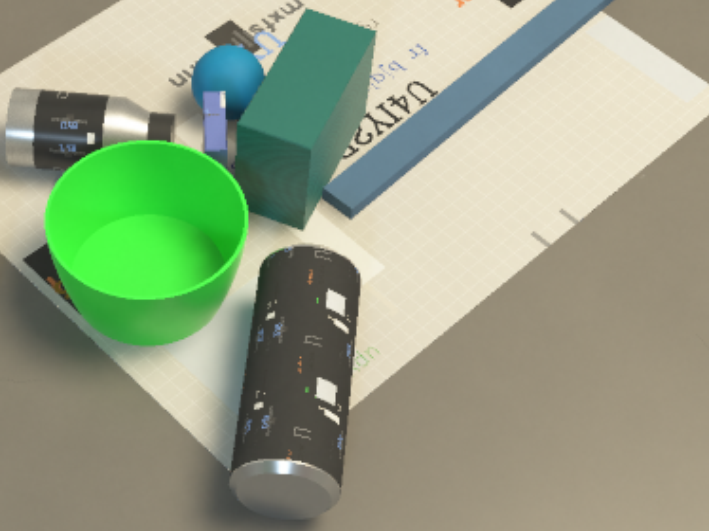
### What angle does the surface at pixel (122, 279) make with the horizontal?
0°

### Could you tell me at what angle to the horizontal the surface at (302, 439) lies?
12°

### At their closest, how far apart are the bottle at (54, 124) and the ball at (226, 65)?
2 cm

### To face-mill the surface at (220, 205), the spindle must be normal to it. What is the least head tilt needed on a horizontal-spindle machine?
10°

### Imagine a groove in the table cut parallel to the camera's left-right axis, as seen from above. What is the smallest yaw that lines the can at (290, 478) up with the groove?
86°

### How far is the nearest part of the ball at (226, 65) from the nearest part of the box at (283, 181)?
1 cm

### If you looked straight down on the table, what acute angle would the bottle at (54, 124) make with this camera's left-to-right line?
3°

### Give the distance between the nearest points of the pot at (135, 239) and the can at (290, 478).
1 cm

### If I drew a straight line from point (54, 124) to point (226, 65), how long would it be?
10 cm

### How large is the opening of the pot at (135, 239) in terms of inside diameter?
10 cm

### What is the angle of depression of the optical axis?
53°

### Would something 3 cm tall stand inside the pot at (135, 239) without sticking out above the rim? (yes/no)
yes

